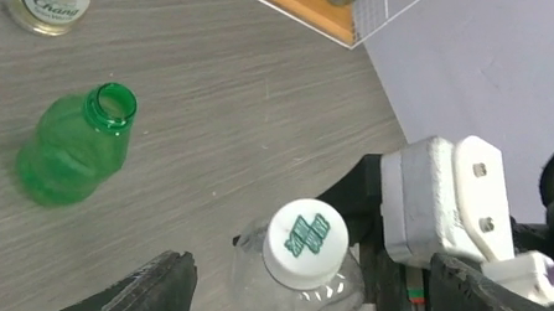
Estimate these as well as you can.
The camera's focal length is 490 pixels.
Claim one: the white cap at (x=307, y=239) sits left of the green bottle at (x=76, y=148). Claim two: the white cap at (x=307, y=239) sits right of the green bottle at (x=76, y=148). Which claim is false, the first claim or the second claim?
the first claim
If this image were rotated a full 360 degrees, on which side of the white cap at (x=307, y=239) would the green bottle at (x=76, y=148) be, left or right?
left
